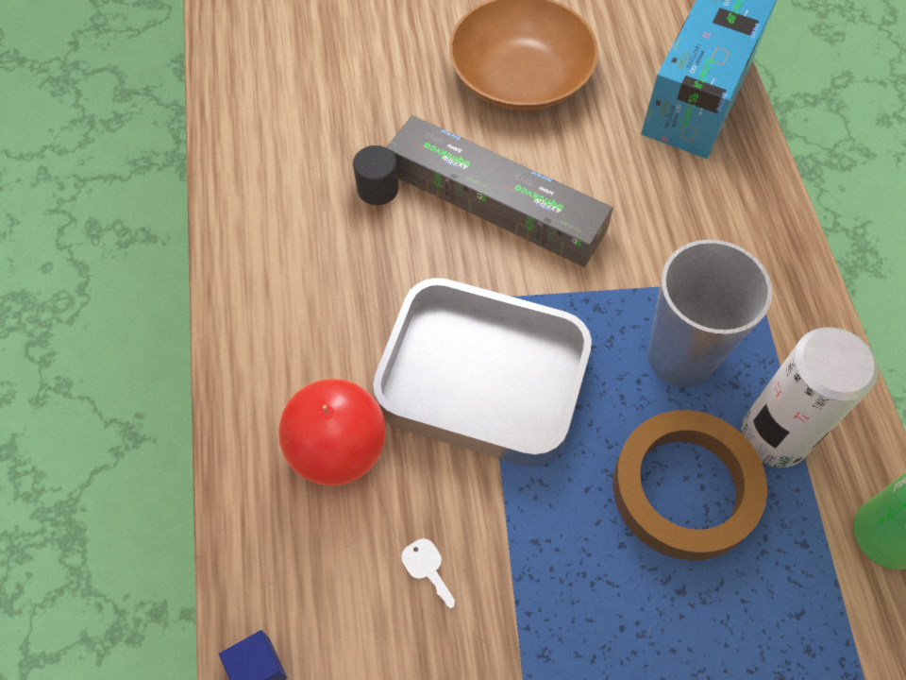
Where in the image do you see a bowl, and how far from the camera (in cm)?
(523, 52), 88.8 cm

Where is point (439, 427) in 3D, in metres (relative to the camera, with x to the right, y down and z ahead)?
(-0.010, 0.065, 0.680)

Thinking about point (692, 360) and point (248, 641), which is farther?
point (692, 360)

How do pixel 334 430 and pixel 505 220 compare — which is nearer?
pixel 334 430

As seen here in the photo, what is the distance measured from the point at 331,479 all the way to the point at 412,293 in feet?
0.559

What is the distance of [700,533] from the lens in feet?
2.118

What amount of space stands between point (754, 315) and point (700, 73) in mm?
246

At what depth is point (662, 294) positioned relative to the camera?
63.8cm

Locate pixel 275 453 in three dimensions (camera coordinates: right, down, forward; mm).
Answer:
(-137, 88, 701)

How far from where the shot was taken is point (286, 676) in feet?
2.034

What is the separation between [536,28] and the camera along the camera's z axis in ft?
2.920

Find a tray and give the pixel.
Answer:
(483,371)

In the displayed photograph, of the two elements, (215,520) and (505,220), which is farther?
(505,220)

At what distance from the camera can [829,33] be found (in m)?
1.737

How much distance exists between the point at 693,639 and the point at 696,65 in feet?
1.539

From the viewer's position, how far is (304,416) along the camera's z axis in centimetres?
64.0

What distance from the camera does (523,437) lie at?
702 millimetres

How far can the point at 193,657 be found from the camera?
1211mm
